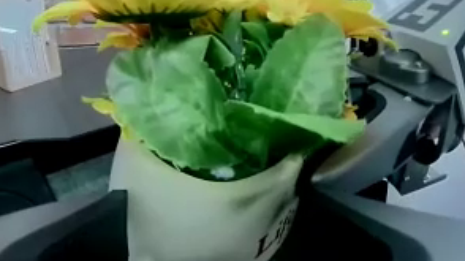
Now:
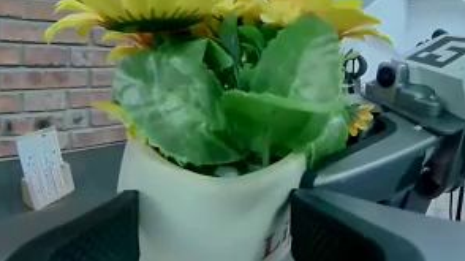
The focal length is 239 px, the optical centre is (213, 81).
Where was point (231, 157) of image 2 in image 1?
moved
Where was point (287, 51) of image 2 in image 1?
moved
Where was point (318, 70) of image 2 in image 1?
moved
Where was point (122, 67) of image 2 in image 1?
moved
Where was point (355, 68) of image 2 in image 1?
hidden
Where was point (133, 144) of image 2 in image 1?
moved
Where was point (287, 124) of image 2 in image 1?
moved
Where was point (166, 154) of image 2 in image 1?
moved
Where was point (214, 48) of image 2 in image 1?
moved
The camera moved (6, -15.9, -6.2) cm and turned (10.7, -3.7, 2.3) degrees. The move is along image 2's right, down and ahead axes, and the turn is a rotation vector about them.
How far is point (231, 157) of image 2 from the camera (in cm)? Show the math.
Same point in image 1: it moved, so can't triangulate
Estimated depth ≈ 7.7 cm
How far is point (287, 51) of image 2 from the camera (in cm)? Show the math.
Same point in image 1: it moved, so can't triangulate
Estimated depth ≈ 8.6 cm
